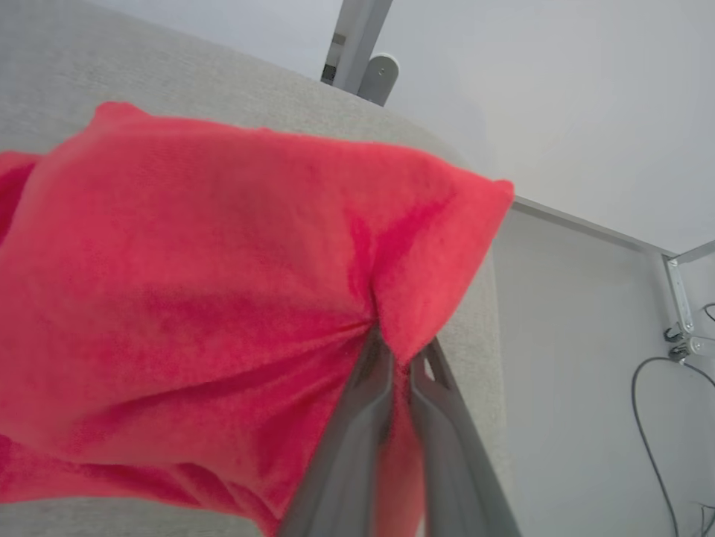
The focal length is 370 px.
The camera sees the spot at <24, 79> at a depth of 21.6 centimetres.
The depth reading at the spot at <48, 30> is 23.9 centimetres.
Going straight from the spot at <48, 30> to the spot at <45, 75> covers 4.5 centimetres.
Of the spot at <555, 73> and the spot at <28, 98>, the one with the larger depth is the spot at <555, 73>.
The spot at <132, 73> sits 24.7 centimetres from the camera.
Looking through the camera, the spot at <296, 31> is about 41.4 centimetres away.
